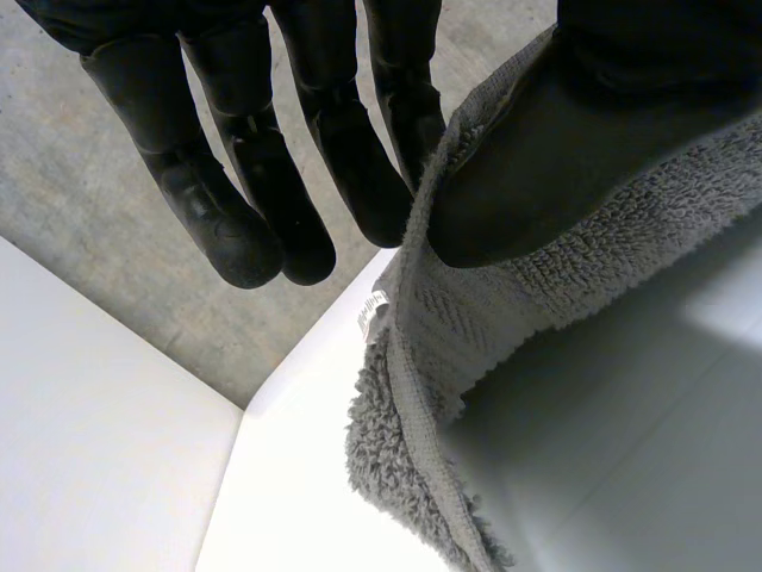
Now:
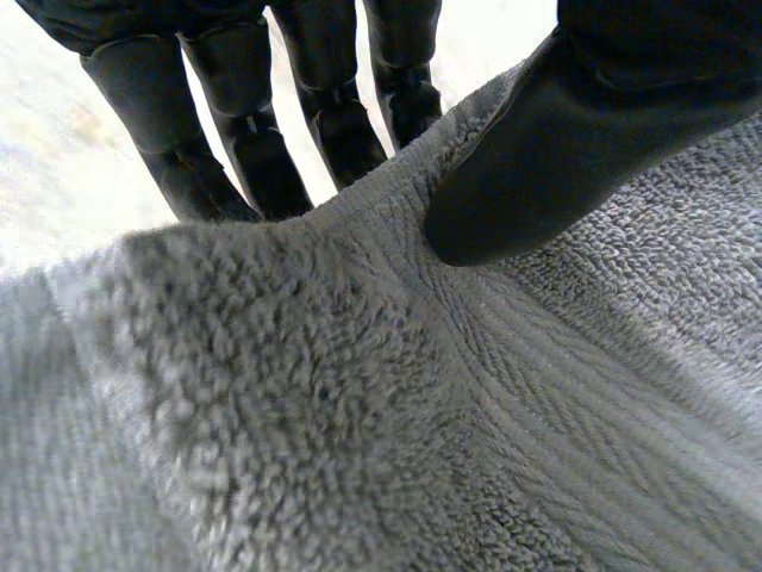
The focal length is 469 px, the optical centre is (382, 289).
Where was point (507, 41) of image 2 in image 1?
out of view
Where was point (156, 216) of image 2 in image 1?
hidden
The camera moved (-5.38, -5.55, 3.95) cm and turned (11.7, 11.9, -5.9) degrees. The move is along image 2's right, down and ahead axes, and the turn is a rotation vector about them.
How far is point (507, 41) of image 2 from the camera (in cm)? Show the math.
In image 1: out of view, so can't triangulate
Estimated depth ≈ 68.1 cm
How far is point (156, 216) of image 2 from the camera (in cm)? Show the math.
In image 1: hidden, so can't triangulate
Estimated depth ≈ 53.5 cm
